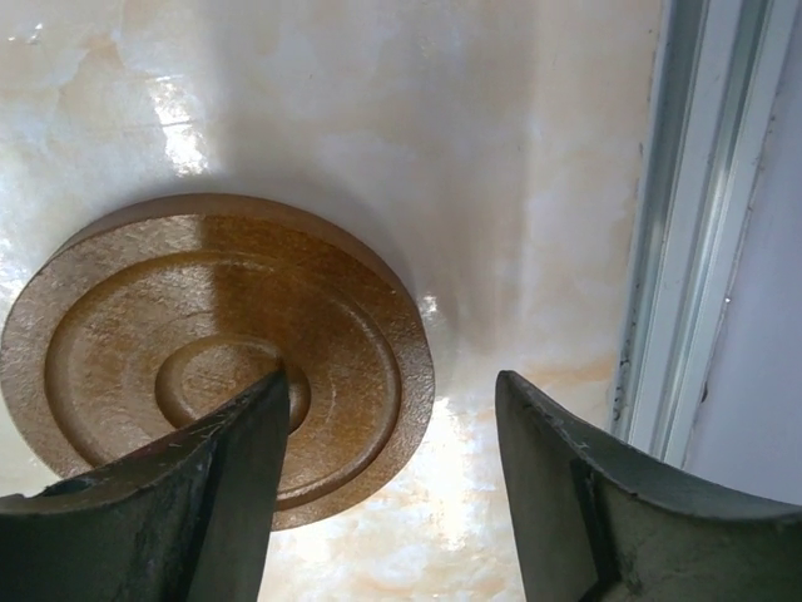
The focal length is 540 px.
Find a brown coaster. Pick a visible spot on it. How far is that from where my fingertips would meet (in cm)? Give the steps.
Where the fingertips would meet: at (391, 379), depth ≈ 14.9 cm
Brown coaster: at (212, 289), depth ≈ 13.1 cm
Ahead = object depth - fingertip depth = 13.1 - 14.9 = -1.8 cm
Right of the fingertips ≈ -4.3 cm
Down from the fingertips ≈ -2.4 cm
Distance = √(ahead² + right² + down²) = √((-1.8)² + (-4.3)² + (-2.4)²) = 5.2 cm
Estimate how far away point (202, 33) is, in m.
0.109
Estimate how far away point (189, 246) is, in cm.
12.4
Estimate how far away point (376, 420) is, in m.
0.153
